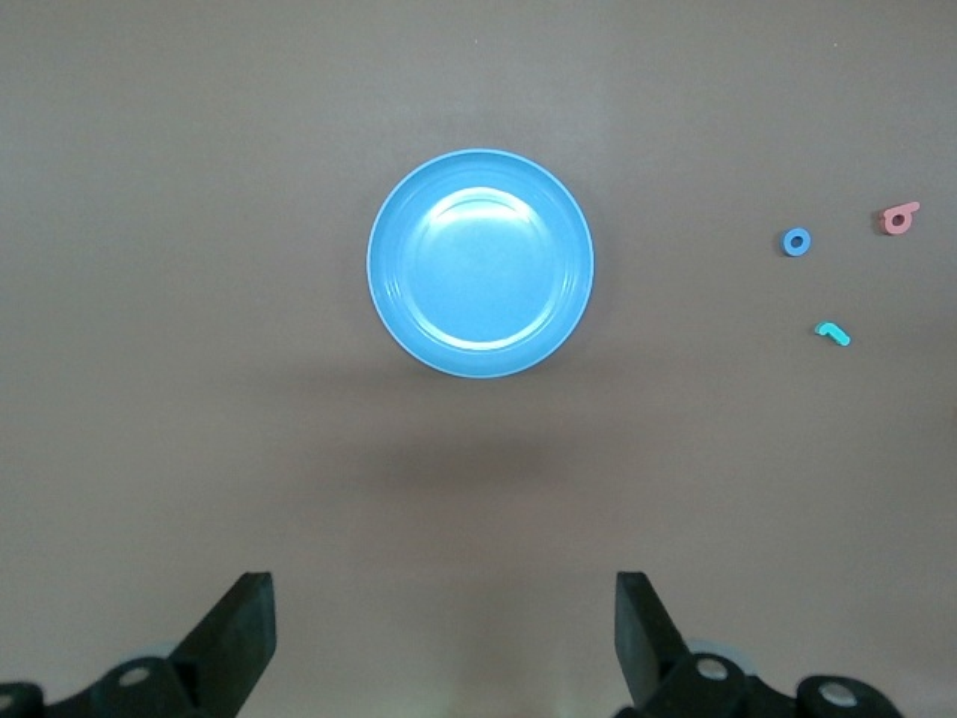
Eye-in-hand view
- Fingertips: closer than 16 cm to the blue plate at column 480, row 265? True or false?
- False.
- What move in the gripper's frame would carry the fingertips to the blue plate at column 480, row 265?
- Right 0.7 cm, up 12.0 cm and forward 37.1 cm.
